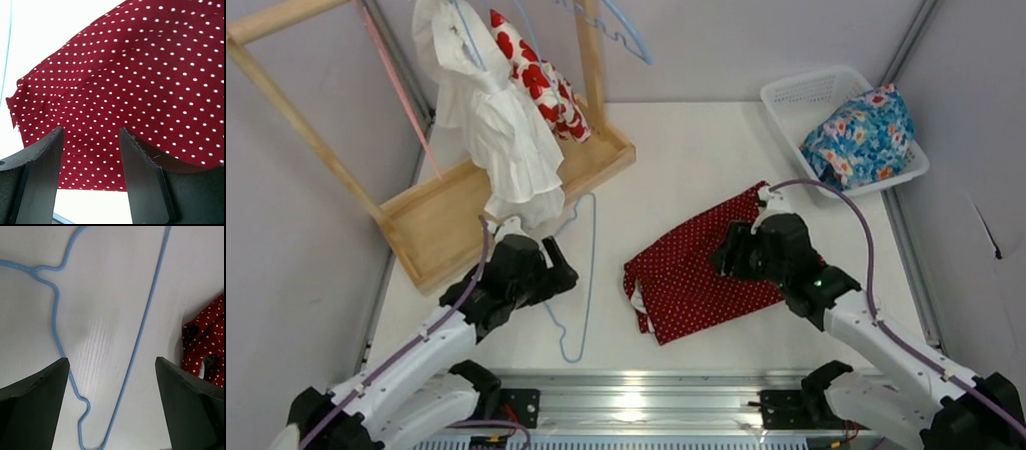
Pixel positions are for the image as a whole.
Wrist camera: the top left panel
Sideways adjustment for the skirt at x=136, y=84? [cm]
Probably 5.8 cm to the right.
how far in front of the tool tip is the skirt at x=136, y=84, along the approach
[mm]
101 mm more.
